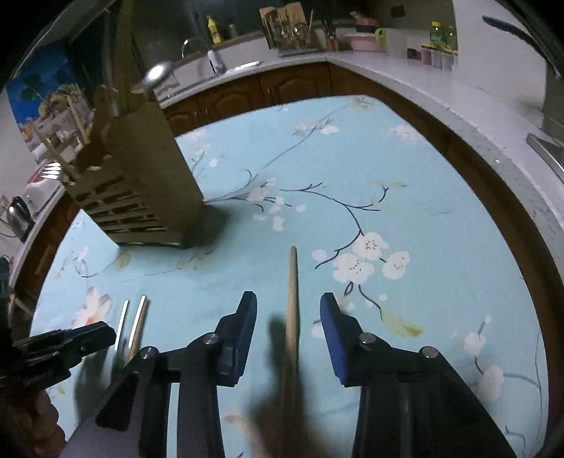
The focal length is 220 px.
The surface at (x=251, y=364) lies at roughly 4.8in from the camera.
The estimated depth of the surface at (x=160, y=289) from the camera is 6.8in.
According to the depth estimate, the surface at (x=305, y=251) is 6.5in from the camera.
